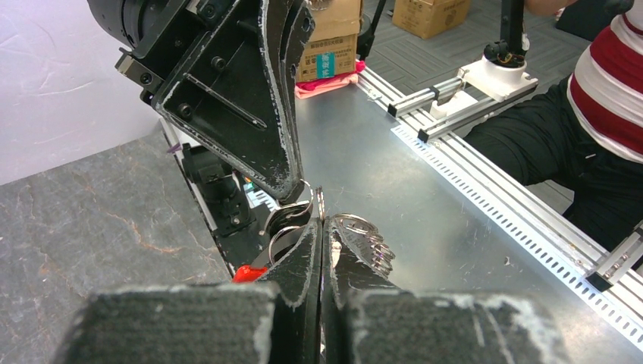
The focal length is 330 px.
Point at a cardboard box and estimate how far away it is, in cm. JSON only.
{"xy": [425, 17], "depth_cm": 273.3}
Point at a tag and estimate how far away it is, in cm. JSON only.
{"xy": [327, 57], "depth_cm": 82.0}
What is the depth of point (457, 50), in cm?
272.1
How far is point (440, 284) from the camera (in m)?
0.543
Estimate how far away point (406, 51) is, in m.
2.692
